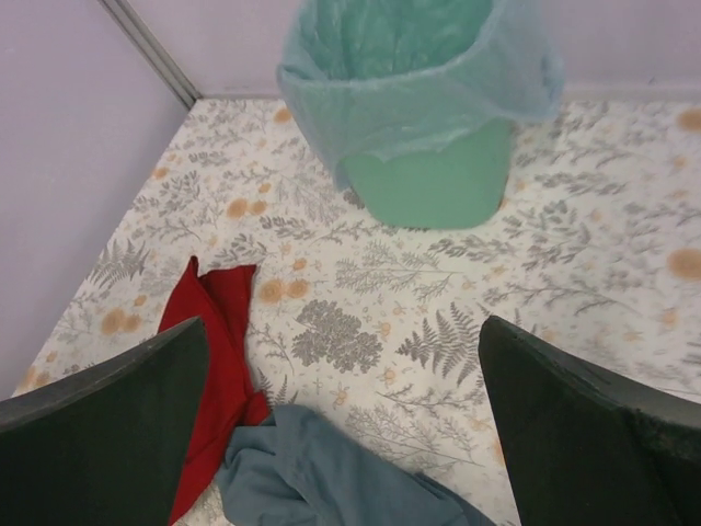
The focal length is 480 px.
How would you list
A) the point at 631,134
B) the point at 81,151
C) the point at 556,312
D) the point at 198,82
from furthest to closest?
the point at 198,82
the point at 81,151
the point at 631,134
the point at 556,312

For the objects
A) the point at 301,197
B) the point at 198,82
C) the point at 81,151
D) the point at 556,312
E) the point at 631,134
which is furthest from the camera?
the point at 198,82

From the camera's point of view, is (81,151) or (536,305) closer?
(536,305)

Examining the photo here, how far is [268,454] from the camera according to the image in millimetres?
515

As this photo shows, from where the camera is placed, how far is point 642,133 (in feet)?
1.937

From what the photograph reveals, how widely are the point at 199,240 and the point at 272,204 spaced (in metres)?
0.132

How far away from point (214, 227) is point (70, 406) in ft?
2.331

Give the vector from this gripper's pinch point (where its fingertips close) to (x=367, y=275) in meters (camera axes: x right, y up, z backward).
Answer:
(0.024, 0.003, -0.470)

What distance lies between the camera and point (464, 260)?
23.01 inches

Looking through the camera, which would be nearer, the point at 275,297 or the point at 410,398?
the point at 410,398

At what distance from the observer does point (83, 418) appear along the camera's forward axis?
0.258 ft

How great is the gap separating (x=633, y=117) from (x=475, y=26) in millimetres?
243

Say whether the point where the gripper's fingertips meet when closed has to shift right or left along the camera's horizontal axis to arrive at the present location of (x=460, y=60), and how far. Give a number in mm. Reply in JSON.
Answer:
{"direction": "right", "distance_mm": 91}

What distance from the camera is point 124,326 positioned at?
0.720m

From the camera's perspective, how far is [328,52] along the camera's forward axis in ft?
1.679

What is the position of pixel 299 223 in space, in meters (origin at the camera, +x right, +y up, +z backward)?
(-0.076, 0.059, -0.704)

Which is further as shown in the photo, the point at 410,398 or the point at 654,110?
the point at 654,110

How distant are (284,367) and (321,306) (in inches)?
3.60

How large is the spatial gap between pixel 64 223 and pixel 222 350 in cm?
43.0

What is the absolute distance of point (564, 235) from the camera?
1.829ft

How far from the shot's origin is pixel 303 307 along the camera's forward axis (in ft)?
2.064

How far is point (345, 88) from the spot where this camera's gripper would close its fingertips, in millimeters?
316

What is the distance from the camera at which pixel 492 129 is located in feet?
1.504

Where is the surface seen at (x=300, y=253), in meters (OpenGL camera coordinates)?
(-0.071, 0.013, -0.675)

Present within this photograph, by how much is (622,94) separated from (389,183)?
35.9 centimetres

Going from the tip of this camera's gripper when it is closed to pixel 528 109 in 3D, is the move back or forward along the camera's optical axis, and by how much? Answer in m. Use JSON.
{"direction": "forward", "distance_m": 0.309}

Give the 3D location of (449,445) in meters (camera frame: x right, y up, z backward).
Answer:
(0.102, -0.188, -0.486)
